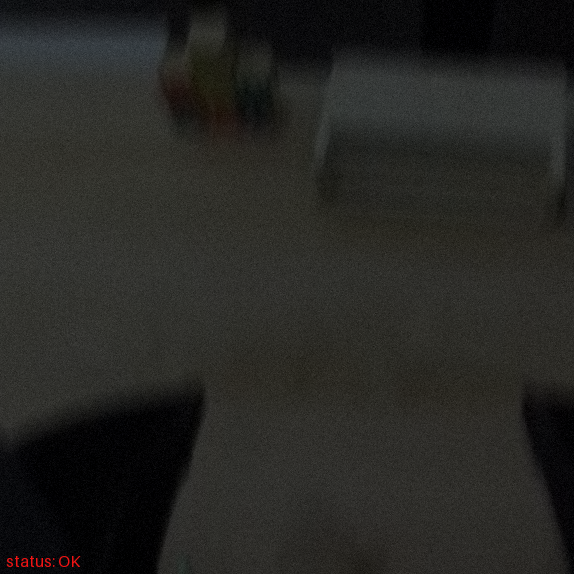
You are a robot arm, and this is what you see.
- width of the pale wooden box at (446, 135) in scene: 0.120m.
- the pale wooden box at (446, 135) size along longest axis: 0.183m.
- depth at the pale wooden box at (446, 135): 0.535m.
